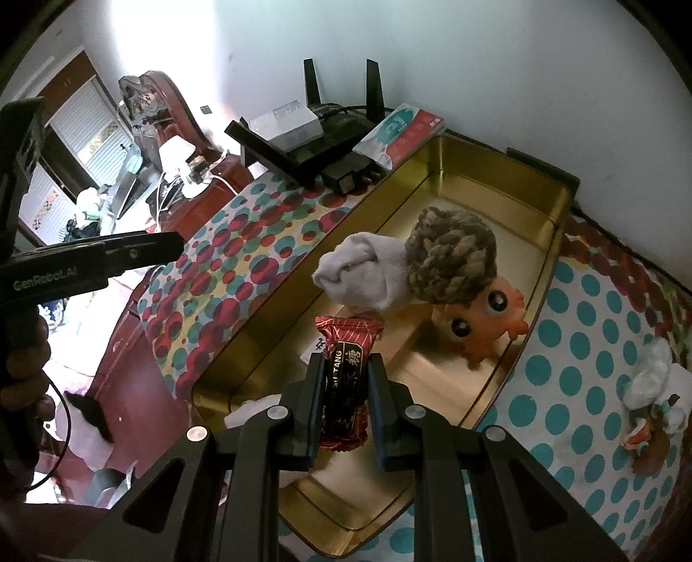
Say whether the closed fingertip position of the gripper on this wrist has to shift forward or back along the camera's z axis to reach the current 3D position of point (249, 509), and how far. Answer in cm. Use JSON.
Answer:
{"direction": "back", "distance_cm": 8.7}

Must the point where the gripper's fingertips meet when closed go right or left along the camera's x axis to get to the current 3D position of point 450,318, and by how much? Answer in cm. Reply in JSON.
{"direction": "right", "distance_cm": 6.7}

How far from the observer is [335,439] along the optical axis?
0.106 meters

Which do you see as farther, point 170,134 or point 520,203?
point 170,134

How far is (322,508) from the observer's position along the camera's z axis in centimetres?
14.8

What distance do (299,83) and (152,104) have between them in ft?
3.795

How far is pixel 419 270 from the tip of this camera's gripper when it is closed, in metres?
0.062

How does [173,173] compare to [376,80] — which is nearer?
[376,80]

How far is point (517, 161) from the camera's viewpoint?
191mm

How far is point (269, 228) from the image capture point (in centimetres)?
29.7

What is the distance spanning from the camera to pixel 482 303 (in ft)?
0.472

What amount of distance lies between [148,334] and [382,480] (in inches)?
12.25

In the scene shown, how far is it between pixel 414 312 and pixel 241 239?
22.8 cm

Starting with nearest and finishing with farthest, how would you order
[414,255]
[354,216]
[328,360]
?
[328,360] < [414,255] < [354,216]

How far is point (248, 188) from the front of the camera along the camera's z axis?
352 millimetres

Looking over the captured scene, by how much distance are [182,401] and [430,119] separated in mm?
424

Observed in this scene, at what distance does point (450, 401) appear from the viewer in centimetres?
16.6

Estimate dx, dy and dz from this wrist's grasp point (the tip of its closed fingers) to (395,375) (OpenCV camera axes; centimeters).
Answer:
(3.5, 2.3, 5.6)

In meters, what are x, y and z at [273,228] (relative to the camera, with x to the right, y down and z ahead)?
(-0.082, -0.076, 0.296)

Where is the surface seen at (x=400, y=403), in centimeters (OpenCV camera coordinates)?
(1.9, 3.9, 8.7)

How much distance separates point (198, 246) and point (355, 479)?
32.5cm

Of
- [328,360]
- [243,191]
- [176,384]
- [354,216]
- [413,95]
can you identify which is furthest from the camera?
[243,191]

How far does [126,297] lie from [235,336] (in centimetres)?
145.5

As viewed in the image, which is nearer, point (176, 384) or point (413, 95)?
point (176, 384)

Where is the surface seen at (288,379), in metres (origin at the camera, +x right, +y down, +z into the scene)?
(-0.045, 0.070, 0.205)

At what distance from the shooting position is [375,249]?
0.154 metres

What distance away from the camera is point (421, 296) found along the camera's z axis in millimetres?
145
